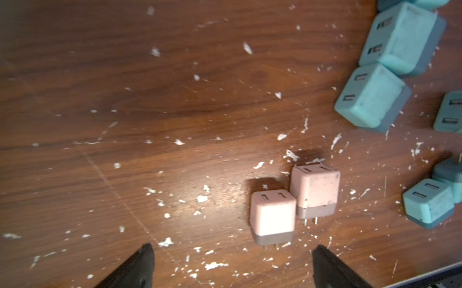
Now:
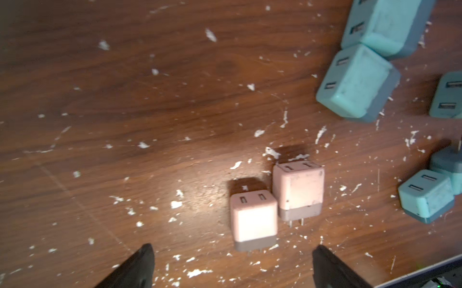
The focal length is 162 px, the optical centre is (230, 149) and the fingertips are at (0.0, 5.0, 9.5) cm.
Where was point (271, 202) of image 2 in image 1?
[291, 200]
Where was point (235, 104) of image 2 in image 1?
[263, 109]
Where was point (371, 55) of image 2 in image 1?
[387, 73]
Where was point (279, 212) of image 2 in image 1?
[296, 210]
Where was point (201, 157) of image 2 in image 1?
[229, 156]
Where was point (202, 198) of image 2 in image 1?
[226, 194]
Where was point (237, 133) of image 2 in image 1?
[262, 136]
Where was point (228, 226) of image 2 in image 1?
[247, 222]
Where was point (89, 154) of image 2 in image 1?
[130, 147]
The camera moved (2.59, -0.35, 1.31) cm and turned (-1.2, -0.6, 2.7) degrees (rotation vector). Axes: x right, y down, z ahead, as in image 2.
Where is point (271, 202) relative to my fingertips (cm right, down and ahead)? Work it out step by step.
In image 1: (291, 200)
Lens distortion: small
Corrected for the turn = (291, 200) rotated by (1.2, 0.6, -2.7) degrees = (295, 194)
Shift in x = 295 - 271 = 24 px
Pixels from centre = 295 - 230 = 65 px
Depth = (focal length * move right - pixels from centre * move ahead) / shift = (162 * 2.59 - 65 * 1.31) / 24 = (419.58 - 85.15) / 24 = 334.43 / 24 = 13.9 cm
Right of the camera ≈ 3.5 cm
Down from the camera ≈ 4.3 cm
From the fingertips = (right, down, depth) - fingertips = (3.5, 4.3, 13.9) - (0.0, 5.0, 9.5) = (3.5, -0.7, 4.4) cm
Between the fingers? no
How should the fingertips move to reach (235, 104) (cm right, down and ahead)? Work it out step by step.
In image 1: (263, 109)
Lens distortion: small
Corrected for the turn = (263, 109) rotated by (1.2, 0.6, -2.7) degrees = (263, 104)
Shift in x = 263 - 235 = 28 px
Pixels from centre = 263 - 230 = 33 px
Depth = (focal length * move right - pixels from centre * move ahead) / shift = (162 * 2.59 - 33 * 1.31) / 28 = (419.58 - 43.23) / 28 = 376.35 / 28 = 13.4 cm
Right of the camera = (x - centre x) * depth / focal length = (235 - 230) * 13.4 / 162 = 0.4 cm
Down from the camera = (y - centre y) * depth / focal length = (104 - 149) * 13.4 / 162 = -3.7 cm
From the fingertips = (right, down, depth) - fingertips = (0.4, -3.7, 13.4) - (0.0, 5.0, 9.5) = (0.4, -8.7, 3.9) cm
Between the fingers? no
